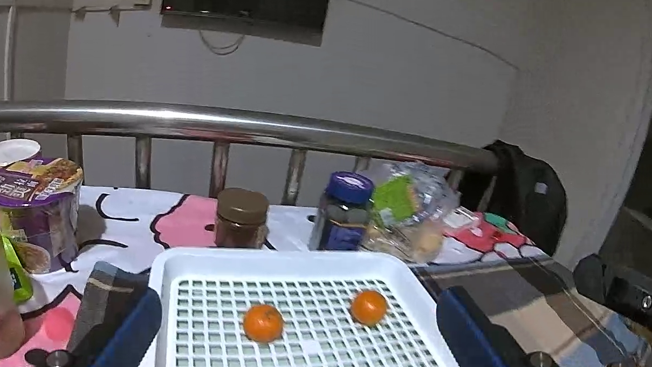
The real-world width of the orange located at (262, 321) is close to 38 millimetres.
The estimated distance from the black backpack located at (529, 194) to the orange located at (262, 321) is 791 millimetres.
